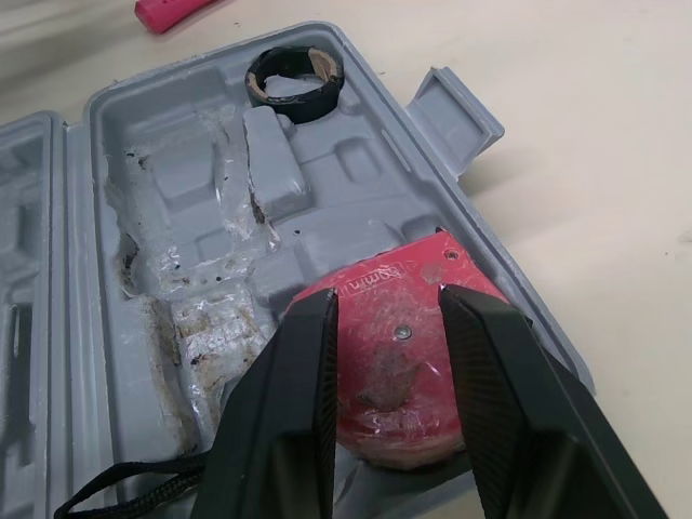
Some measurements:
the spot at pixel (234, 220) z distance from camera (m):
0.162
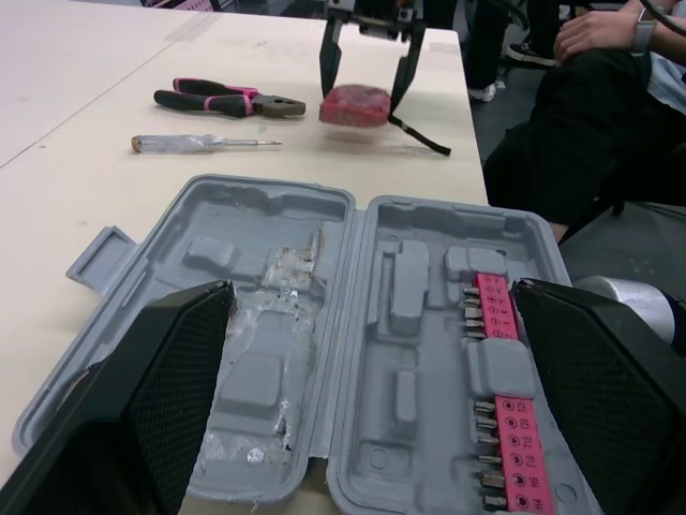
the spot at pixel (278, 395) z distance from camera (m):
0.196
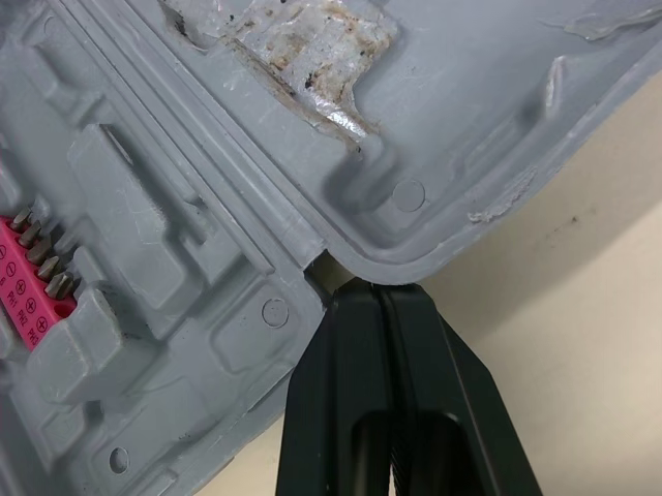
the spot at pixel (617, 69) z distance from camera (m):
0.078
